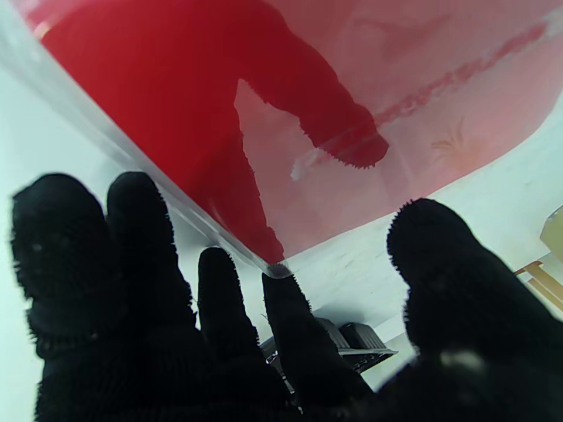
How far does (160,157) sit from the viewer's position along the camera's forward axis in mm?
108

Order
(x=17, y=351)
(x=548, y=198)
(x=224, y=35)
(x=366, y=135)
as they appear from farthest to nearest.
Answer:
(x=548, y=198) → (x=17, y=351) → (x=366, y=135) → (x=224, y=35)

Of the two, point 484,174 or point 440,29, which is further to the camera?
point 484,174

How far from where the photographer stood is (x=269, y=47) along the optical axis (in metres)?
0.093

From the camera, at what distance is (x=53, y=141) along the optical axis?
0.307 ft

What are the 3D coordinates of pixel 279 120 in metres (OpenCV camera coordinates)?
(-0.001, -0.032, 0.113)

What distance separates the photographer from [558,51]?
0.467 ft

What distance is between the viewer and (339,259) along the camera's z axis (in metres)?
0.213

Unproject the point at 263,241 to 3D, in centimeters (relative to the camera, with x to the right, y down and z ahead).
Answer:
(-1.0, 1.6, 16.4)

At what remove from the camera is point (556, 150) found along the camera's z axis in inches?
8.32

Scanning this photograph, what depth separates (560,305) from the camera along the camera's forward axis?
45.4 cm

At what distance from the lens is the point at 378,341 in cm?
33.1

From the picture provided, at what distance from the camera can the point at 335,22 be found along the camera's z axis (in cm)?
9.5

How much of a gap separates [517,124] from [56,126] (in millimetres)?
208

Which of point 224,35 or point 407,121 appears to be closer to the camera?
point 224,35

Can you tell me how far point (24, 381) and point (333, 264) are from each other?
203 mm

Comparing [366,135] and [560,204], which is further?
[560,204]

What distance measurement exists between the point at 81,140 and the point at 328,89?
0.081 meters

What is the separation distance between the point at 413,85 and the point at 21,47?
124mm

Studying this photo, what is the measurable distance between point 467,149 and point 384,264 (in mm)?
106

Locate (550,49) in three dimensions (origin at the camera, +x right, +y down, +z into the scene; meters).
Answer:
(0.116, -0.070, 0.140)

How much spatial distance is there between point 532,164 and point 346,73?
0.177 m

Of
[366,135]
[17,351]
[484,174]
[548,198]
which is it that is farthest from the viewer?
[548,198]
